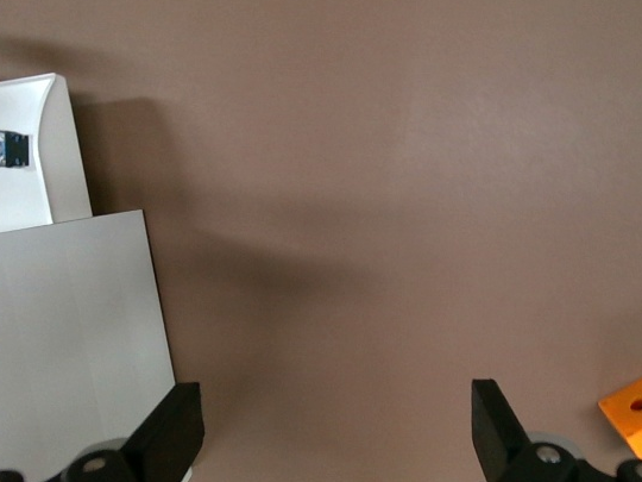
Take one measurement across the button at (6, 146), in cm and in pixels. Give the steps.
True size ≈ 3.6 cm
Opposite edges: (6, 131), (6, 167)
Size in pixels = 167 − 131 = 36 px
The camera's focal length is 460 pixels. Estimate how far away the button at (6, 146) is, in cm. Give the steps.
Depth = focal length × true size ÷ size in pixels = 460 × 3.6 ÷ 36 = 46.0 cm
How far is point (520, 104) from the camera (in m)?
0.506
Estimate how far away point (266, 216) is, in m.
0.550
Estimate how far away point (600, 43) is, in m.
0.489
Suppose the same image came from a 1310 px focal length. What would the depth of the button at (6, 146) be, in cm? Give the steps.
Depth = focal length × true size ÷ size in pixels = 1310 × 3.6 ÷ 36 = 131.0 cm
